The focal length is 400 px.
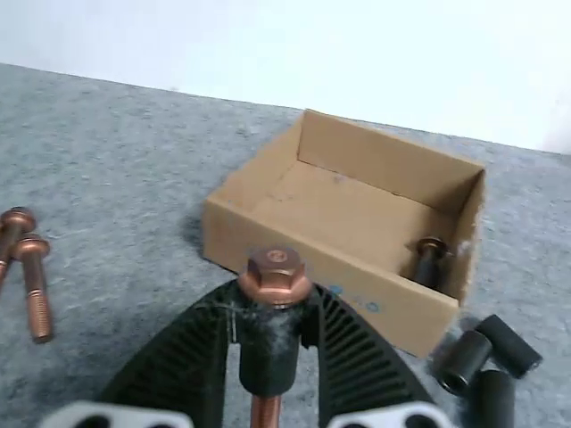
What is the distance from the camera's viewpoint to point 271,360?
11.3cm

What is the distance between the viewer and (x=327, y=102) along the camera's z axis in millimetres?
451

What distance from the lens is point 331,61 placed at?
1.392 feet

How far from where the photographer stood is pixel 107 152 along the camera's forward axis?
1.175 feet

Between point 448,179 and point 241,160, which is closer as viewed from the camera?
point 448,179

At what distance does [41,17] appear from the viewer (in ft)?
1.44

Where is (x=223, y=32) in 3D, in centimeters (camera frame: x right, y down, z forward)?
(-7.6, -19.0, 42.2)

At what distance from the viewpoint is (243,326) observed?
0.11m

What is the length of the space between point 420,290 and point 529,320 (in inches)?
4.29

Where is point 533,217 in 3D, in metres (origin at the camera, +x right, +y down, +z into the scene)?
(0.204, 0.002, 0.347)

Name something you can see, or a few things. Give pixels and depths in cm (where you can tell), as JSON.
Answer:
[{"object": "copper bolt", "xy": [275, 272], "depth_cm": 10.7}, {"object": "black sleeve", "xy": [268, 358], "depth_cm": 11.2}, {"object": "box", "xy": [303, 251]}]

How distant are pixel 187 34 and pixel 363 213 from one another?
27.5 centimetres

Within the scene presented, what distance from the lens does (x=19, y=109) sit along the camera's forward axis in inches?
15.77

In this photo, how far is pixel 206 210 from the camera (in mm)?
240

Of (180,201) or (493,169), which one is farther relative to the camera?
(493,169)

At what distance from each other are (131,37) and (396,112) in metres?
0.30

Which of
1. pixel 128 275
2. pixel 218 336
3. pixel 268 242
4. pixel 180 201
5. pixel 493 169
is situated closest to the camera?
pixel 218 336

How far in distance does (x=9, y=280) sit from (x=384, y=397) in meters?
0.25
